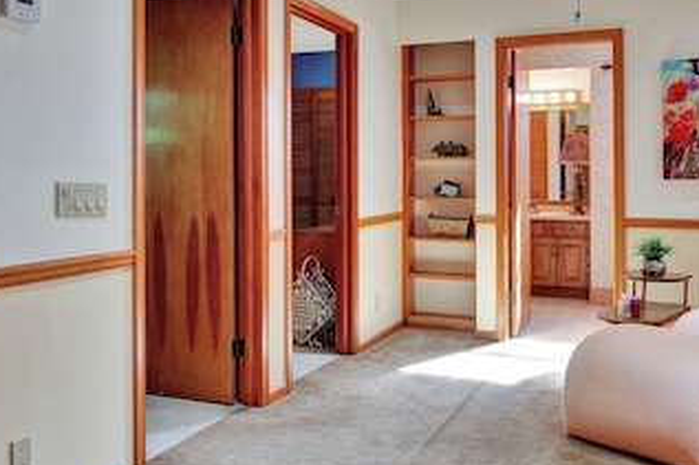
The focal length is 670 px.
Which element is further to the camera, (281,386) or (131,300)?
(281,386)

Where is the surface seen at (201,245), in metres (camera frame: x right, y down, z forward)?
(-0.76, 0.06, 3.57)

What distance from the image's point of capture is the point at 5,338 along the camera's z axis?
2183 millimetres

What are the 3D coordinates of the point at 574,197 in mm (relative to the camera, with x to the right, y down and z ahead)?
(2354, -371, 6802)

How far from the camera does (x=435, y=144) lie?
527cm

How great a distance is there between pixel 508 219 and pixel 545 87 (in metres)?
2.56

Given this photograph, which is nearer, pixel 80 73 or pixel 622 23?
pixel 80 73

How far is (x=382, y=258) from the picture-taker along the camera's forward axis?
4904 millimetres

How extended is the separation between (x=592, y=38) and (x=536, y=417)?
2.65 meters

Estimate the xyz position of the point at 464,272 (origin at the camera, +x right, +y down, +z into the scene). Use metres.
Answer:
(0.90, 0.30, 5.18)

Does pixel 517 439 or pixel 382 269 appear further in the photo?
pixel 382 269

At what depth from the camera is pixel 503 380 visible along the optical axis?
390 cm

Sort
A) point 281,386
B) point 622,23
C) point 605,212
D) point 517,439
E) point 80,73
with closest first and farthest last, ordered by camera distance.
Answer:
point 80,73 < point 517,439 < point 281,386 < point 622,23 < point 605,212

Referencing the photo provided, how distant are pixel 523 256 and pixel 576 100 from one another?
231 cm

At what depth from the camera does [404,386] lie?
12.5 ft

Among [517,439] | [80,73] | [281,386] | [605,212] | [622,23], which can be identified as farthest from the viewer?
[605,212]

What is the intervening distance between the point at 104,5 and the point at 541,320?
4.28 metres

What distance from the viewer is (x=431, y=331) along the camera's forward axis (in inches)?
202

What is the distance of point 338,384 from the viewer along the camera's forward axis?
153 inches

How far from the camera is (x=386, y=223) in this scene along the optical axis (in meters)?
4.94

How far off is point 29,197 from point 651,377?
7.77 feet

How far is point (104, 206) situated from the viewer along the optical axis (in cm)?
251

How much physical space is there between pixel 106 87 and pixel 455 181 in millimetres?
3206
